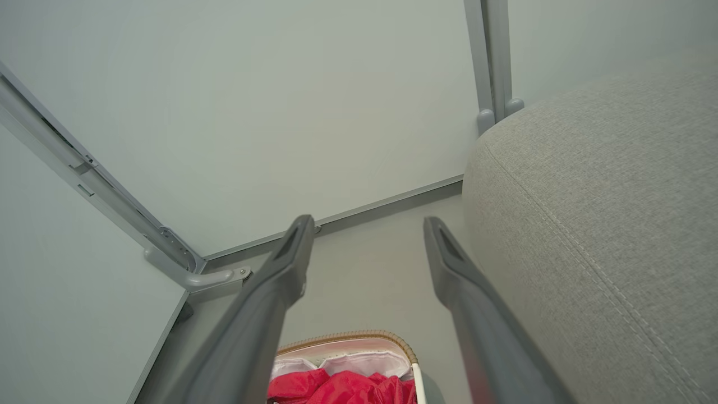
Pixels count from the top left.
Distance of pixel x=322, y=239 from the lens?
Answer: ~92.1 cm.
Which is further off, pixel x=253, y=381 or pixel x=157, y=118?
Answer: Pixel x=157, y=118.
Pixel x=94, y=102 — depth?
Answer: ~61.5 cm.
How much is the distance from pixel x=253, y=381 to pixel x=322, y=239?
Answer: ~86.7 cm.
How far off is pixel x=157, y=118 from pixel x=64, y=197?
Answer: ~27.5 cm.
